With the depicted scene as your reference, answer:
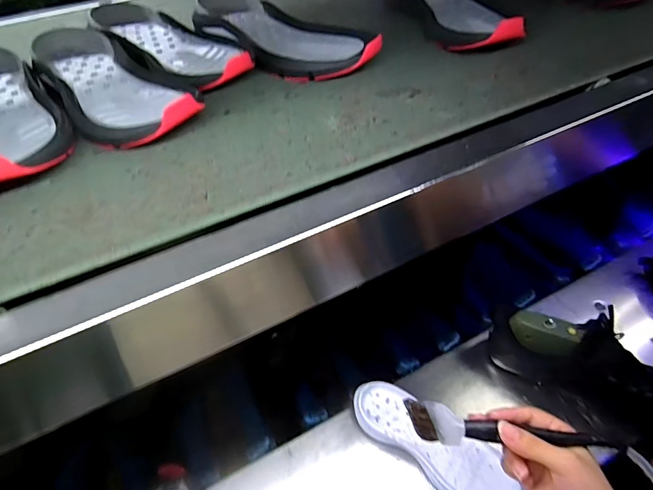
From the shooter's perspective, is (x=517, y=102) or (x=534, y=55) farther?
(x=534, y=55)

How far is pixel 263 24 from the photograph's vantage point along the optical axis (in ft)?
1.992

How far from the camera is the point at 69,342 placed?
581mm

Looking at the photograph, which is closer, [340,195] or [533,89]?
[340,195]

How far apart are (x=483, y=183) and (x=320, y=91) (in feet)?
1.840

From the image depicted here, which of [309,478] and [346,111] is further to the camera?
[309,478]

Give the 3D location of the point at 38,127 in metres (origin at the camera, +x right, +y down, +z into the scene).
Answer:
(-0.307, -0.125, 0.431)

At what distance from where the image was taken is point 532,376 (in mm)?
657

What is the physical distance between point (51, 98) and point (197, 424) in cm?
49.3

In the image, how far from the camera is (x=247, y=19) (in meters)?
0.614

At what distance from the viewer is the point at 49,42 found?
0.533 meters

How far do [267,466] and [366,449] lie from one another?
0.141 m

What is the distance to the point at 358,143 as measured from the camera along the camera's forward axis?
42.3 cm

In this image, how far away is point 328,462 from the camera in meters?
0.581

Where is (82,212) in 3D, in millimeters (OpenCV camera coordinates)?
(-216, -29, 360)

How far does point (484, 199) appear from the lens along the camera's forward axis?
937 mm

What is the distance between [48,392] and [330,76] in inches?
22.29

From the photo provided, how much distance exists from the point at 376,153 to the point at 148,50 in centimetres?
36.6

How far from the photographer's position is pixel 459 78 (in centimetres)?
50.7

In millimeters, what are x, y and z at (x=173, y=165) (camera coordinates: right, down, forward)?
(-152, -79, 407)

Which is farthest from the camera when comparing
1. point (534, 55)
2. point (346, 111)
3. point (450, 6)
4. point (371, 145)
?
point (450, 6)

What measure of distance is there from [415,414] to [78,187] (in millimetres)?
378

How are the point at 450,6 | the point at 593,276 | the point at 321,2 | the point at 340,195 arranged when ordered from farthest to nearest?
the point at 593,276 > the point at 321,2 > the point at 450,6 > the point at 340,195
